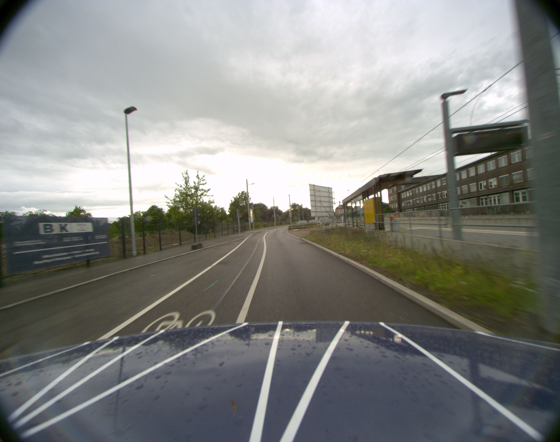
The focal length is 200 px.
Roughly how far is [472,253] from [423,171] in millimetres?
7092

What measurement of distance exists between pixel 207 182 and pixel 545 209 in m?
42.9

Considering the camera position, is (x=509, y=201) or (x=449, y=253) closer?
(x=449, y=253)

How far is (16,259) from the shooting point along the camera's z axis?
19.4 feet

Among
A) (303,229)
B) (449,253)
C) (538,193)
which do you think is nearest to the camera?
(538,193)

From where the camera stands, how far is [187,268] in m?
7.84

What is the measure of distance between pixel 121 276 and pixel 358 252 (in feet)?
28.3

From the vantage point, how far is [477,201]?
153ft

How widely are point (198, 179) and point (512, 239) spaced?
41643 millimetres

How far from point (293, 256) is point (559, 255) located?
7909 millimetres

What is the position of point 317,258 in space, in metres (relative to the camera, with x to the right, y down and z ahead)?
(1.57, 1.55, 8.62)

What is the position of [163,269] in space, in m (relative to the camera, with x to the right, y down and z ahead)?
(-4.70, 1.85, 7.85)

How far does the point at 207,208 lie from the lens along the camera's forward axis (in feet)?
124

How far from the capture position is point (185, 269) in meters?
7.71

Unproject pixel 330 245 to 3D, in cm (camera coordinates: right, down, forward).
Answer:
(289, 127, 1141)

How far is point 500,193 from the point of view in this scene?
4075cm

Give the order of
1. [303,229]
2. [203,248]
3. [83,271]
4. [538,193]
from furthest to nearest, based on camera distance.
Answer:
[303,229]
[203,248]
[83,271]
[538,193]

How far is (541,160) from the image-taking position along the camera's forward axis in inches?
85.9

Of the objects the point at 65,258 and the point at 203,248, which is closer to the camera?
the point at 65,258

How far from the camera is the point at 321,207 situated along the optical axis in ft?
58.4

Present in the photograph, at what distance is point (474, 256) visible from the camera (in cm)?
481

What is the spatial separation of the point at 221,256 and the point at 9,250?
676 centimetres

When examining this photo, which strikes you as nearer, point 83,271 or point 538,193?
point 538,193
